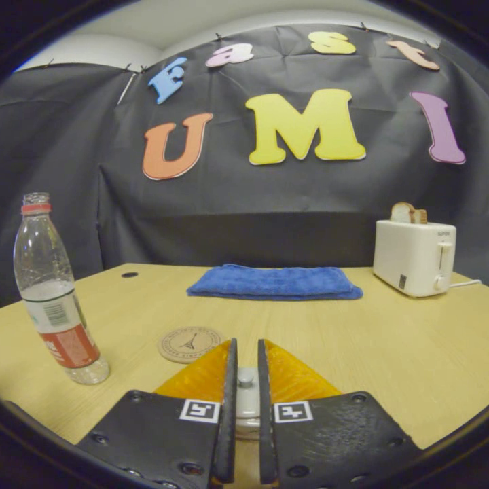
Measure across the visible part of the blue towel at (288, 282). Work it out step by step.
Actual size ≈ 33.4 cm
Edges: (198, 280), (353, 285)
Apparent size = √((353 - 198)² + (285 - 280)²) = 155 px
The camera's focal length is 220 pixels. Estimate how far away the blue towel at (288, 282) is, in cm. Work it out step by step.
Depth = focal length × actual size / apparent size = 220 × 33.4 / 155 = 47.4 cm
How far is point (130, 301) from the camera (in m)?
0.390
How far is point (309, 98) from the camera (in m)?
0.546
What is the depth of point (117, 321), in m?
0.298
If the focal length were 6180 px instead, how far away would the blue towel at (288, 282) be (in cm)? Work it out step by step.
Depth = focal length × actual size / apparent size = 6180 × 33.4 / 155 = 1331.7 cm
